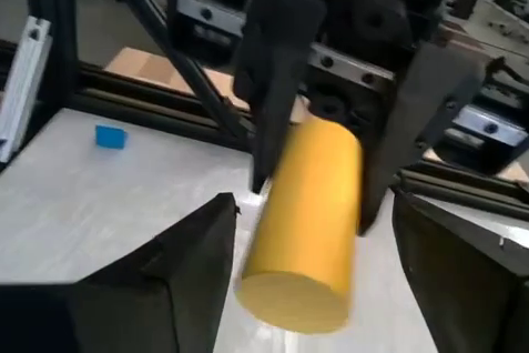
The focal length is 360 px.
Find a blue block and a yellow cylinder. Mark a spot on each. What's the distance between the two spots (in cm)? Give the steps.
Blue block: pixel (111, 135), depth ≈ 40.4 cm
Yellow cylinder: pixel (293, 292), depth ≈ 8.6 cm
Offset across the image ≈ 19.7 cm
Depth offset = 40.4 - 8.6 = 31.8 cm
Straight-line distance = sqrt(offset across the image^2 + depth offset^2) = sqrt(19.7^2 + 31.8^2) = 37.4 cm
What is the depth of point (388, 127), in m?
0.132
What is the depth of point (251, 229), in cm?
38.5
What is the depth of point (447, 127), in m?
0.156
